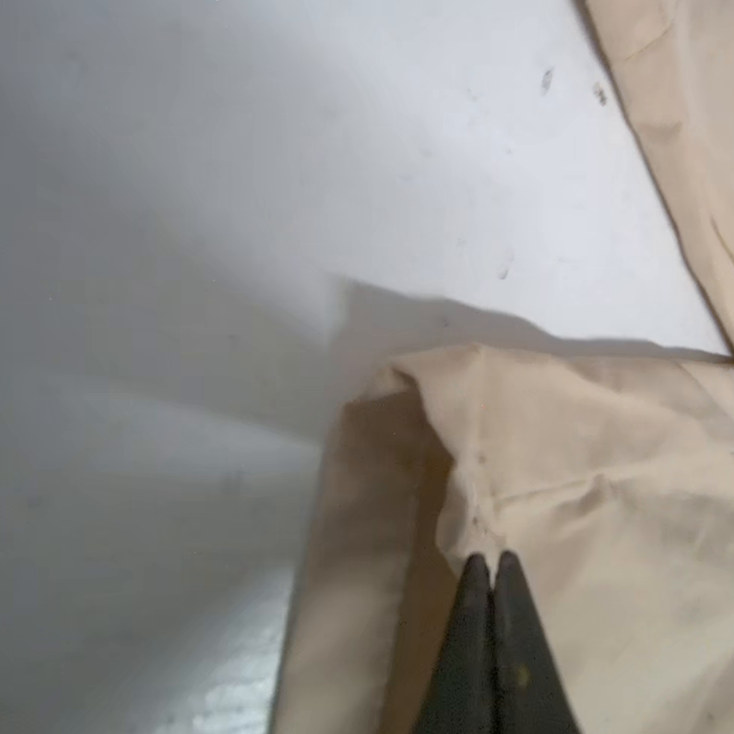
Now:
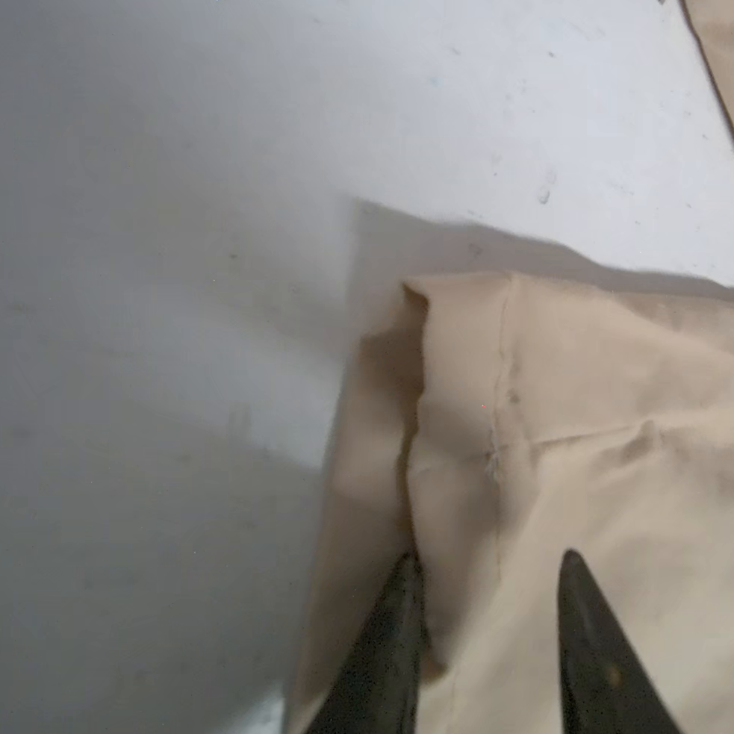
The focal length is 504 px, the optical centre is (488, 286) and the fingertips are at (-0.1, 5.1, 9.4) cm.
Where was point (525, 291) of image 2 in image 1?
[489, 362]
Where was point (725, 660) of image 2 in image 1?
[674, 701]
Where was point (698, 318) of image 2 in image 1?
[638, 379]
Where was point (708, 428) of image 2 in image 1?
[653, 478]
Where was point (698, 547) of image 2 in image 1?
[646, 591]
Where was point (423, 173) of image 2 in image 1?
[399, 257]
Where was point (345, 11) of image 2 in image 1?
[335, 125]
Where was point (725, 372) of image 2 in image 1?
[664, 426]
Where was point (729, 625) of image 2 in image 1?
[678, 664]
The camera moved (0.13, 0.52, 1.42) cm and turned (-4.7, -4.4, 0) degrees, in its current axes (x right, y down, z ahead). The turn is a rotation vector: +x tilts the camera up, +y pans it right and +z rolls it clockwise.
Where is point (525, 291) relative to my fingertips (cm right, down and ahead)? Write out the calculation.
Match in image 1: (489, 362)
Lens distortion: small, but non-square pixels can throw off triangulation
Estimated depth ≈ 10.4 cm
Right of the camera = (x - centre x) × depth / focal length = (525 - 488) × 10.4 / 504 = 0.8 cm
Down from the camera = (y - centre y) × depth / focal length = (291 - 286) × 10.4 / 504 = 0.1 cm
Offset = (right, down, depth) - fingertips = (0.8, 0.1, 10.4) - (-0.1, 5.1, 9.4) = (0.9, -5.0, 1.0) cm
Would the fingertips close on that exact spot? no
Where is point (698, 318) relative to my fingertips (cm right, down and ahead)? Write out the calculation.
Match in image 1: (638, 379)
Lens distortion: small, but non-square pixels can throw off triangulation
Estimated depth ≈ 13.5 cm
Right of the camera = (x - centre x) × depth / focal length = (698 - 488) × 13.5 / 504 = 5.6 cm
Down from the camera = (y - centre y) × depth / focal length = (318 - 286) × 13.5 / 504 = 0.9 cm
Offset = (right, down, depth) - fingertips = (5.6, 0.9, 13.5) - (-0.1, 5.1, 9.4) = (5.7, -4.2, 4.1) cm
Would the fingertips close on that exact spot? no
